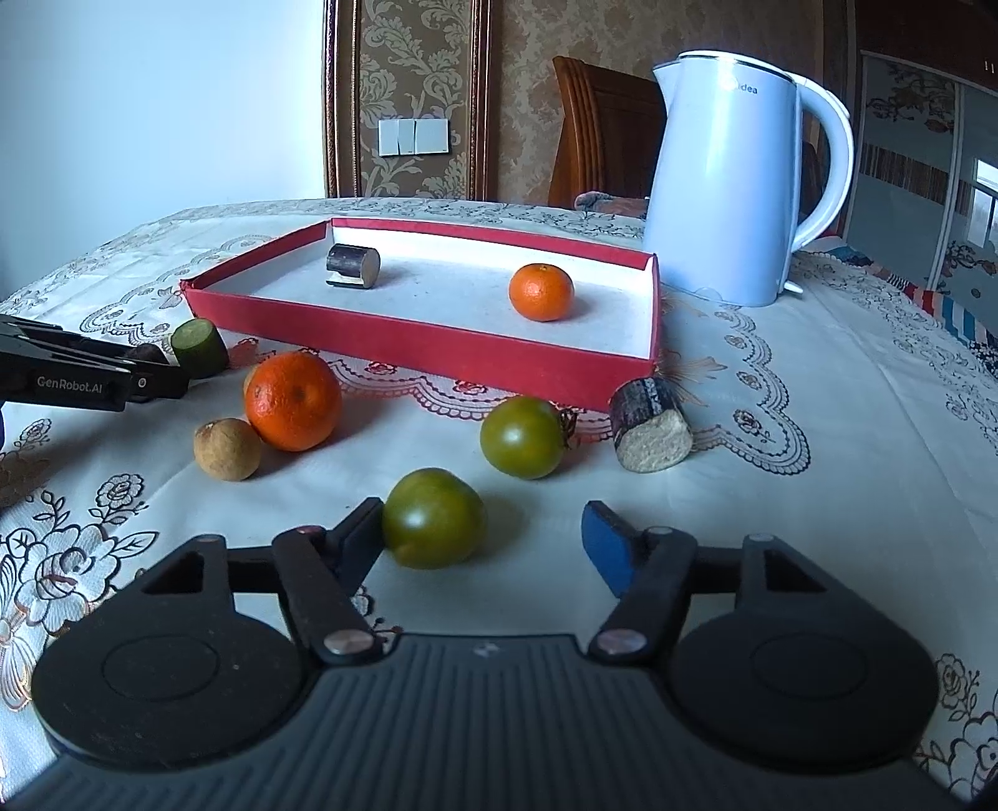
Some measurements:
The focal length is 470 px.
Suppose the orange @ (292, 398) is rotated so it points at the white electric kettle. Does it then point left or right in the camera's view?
right
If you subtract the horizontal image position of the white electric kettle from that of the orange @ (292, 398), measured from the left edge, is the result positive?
no
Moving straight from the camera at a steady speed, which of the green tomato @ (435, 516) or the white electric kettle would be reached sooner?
the green tomato
